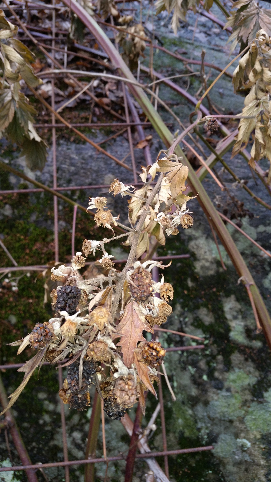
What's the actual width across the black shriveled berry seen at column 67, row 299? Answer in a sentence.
To grasp the black shriveled berry seen at column 67, row 299, the gripper must open about 1.2 centimeters.
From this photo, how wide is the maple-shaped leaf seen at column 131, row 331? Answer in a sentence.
A gripper closing on the maple-shaped leaf seen at column 131, row 331 needs an opening of about 1.8 centimeters.
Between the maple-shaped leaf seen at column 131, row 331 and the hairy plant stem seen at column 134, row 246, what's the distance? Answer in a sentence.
The distance of the maple-shaped leaf seen at column 131, row 331 from the hairy plant stem seen at column 134, row 246 is about 4.4 centimeters.
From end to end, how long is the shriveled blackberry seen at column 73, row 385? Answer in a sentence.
The physical length of the shriveled blackberry seen at column 73, row 385 comes to roughly 2.2 centimeters.
